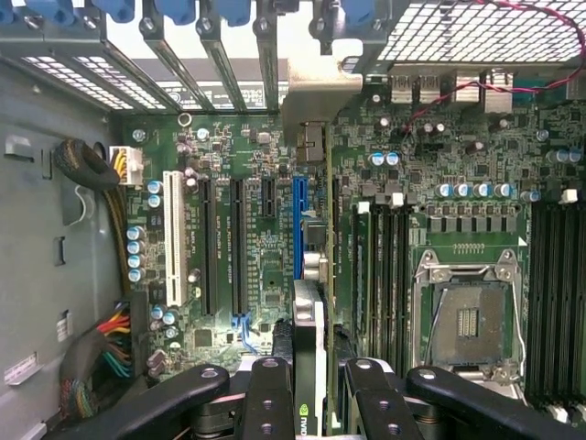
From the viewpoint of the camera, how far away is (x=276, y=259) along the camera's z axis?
243mm

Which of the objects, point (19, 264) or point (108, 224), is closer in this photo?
point (19, 264)

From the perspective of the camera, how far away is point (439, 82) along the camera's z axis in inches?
8.77

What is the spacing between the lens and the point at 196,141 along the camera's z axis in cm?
23.7

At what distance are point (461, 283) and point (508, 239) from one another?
0.045 m

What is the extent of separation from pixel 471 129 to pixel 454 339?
0.144m

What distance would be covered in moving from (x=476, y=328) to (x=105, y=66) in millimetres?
268

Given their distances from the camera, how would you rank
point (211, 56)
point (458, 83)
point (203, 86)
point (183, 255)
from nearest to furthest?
point (211, 56) < point (203, 86) < point (458, 83) < point (183, 255)

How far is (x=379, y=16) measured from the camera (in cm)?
12.7

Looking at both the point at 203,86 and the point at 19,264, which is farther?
the point at 203,86

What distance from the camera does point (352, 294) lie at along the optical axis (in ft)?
0.804

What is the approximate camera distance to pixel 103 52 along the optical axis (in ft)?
0.446

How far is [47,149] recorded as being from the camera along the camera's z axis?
0.171 m

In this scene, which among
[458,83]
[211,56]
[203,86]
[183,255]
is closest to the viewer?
[211,56]

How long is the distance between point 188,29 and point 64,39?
44 millimetres

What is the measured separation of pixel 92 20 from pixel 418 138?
19.3 centimetres

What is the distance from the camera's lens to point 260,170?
0.786 feet

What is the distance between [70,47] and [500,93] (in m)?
0.221

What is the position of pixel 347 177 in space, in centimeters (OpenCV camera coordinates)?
(3.7, -3.1, 24.1)

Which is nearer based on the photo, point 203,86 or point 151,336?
point 203,86

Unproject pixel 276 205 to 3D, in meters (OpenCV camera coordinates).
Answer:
(-0.010, -0.012, 0.240)

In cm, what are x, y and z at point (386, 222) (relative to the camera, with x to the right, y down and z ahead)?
(6.3, -0.1, 24.0)

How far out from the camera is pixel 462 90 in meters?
0.212
